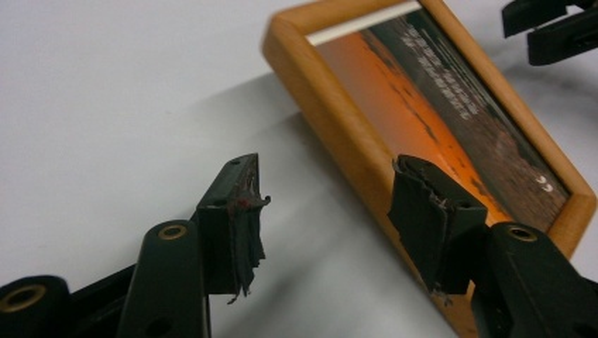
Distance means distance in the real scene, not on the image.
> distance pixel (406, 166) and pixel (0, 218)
Roughly 15.9 centimeters.
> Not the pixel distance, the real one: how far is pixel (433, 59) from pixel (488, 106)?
approx 4.2 centimeters
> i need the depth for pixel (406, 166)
Pixel (406, 166) sits about 9.3 centimeters away.
